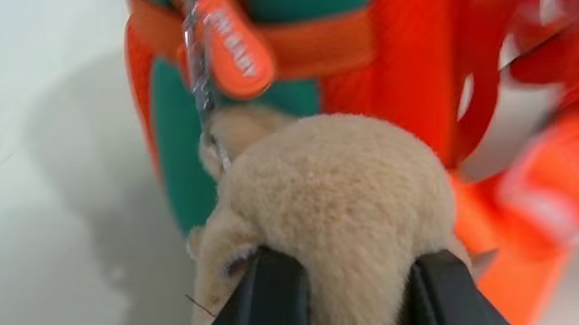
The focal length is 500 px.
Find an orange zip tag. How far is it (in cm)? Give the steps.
Pixel: (242, 61)
Opposite edges: (211, 55), (255, 30)
Size in pixels = √((255 - 211)² + (55 - 30)²) = 51 px
Physical size ≈ 1.2 cm
Depth = focal length × physical size / size in pixels = 500 × 1.2 / 51 = 11.8 cm
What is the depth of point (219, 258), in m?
0.088
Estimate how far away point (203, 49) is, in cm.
11.6
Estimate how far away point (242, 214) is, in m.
0.086
